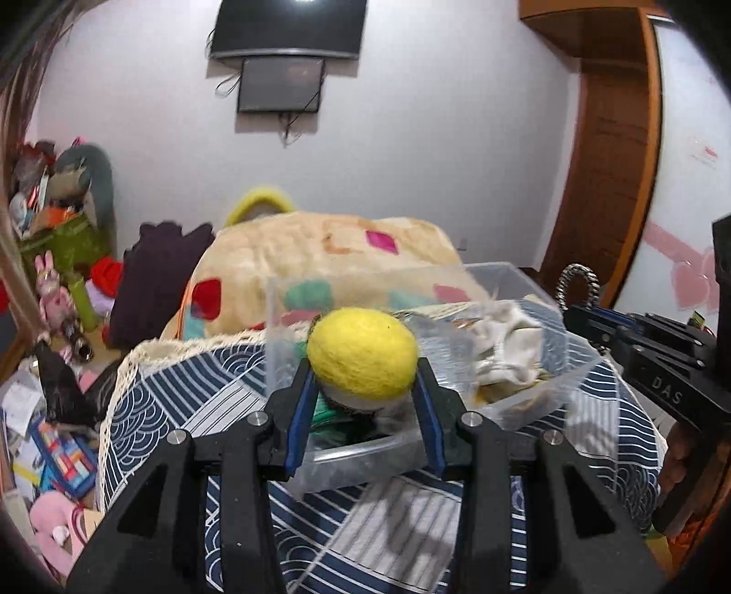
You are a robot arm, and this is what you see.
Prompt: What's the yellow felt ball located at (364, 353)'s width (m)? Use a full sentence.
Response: Measured across, the yellow felt ball located at (364, 353) comes to 0.042 meters.

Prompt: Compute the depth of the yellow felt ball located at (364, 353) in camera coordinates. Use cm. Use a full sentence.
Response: Along the camera's viewing axis, the yellow felt ball located at (364, 353) is 9.8 centimeters out.

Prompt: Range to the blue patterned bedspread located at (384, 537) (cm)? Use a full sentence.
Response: The blue patterned bedspread located at (384, 537) appears at a camera distance of 12.8 centimeters.

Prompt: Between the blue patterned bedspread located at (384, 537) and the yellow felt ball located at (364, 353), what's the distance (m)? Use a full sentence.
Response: The distance separating the blue patterned bedspread located at (384, 537) and the yellow felt ball located at (364, 353) is roughly 0.136 meters.

